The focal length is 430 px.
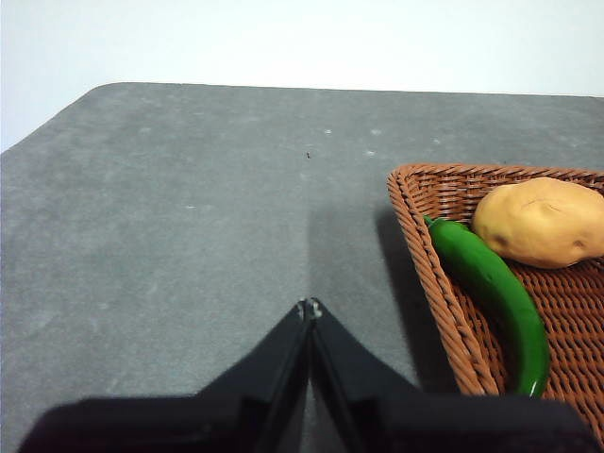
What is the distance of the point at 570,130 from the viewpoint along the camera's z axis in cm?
63.0

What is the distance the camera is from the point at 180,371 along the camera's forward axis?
252mm

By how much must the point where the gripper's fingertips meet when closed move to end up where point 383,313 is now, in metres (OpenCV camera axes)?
(0.052, 0.034, 0.166)

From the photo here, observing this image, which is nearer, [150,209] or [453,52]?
[150,209]

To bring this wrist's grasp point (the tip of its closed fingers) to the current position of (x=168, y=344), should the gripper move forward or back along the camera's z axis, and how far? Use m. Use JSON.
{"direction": "forward", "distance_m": 0.135}

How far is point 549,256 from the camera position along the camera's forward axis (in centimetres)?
30.0

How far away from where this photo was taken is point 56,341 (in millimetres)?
266

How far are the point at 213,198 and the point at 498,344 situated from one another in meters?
0.28

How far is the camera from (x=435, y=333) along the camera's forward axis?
0.28 meters

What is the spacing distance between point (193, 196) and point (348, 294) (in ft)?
0.64

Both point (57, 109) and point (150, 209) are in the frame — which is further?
point (57, 109)

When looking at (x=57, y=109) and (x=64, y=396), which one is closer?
(x=64, y=396)

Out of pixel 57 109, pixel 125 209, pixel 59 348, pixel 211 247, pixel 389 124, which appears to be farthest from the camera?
pixel 57 109

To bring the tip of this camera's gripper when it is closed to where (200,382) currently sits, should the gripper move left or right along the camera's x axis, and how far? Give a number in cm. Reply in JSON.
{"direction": "left", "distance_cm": 6.2}

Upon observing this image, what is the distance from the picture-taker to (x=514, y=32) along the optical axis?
2.380 ft

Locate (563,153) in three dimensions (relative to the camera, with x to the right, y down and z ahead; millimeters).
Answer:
(329, -96, 558)

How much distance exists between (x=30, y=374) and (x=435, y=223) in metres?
0.28

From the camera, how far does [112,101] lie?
2.157ft

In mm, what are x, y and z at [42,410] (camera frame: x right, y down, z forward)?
(-141, 97, 228)

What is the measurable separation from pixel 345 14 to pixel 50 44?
0.48 meters

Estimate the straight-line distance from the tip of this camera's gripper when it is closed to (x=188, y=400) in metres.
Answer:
0.08

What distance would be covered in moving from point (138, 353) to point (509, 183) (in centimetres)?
30.7

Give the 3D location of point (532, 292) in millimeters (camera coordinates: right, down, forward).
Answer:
(158, 46, 305)

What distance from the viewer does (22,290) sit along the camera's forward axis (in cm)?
30.2

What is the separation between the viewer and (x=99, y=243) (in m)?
0.35

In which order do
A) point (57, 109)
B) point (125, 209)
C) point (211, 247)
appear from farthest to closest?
point (57, 109) > point (125, 209) > point (211, 247)

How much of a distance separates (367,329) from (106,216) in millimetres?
254
